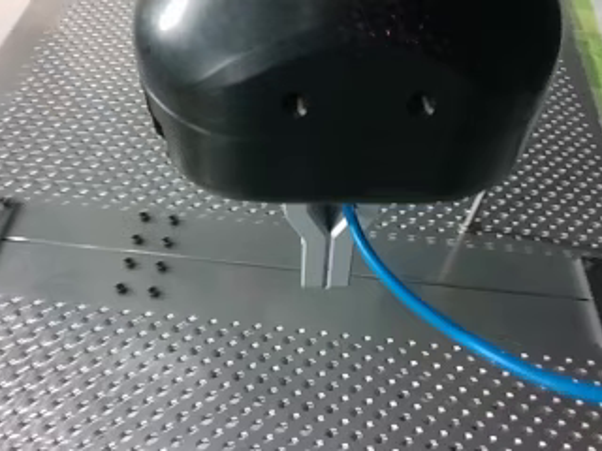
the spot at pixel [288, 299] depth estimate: 534 mm
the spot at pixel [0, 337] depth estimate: 487 mm
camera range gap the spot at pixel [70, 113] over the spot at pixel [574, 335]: 147 mm
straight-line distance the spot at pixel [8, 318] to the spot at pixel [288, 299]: 251 mm
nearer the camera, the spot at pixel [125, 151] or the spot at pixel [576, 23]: the spot at pixel [125, 151]
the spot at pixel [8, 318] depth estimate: 500 mm
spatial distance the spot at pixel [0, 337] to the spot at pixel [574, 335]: 514 mm
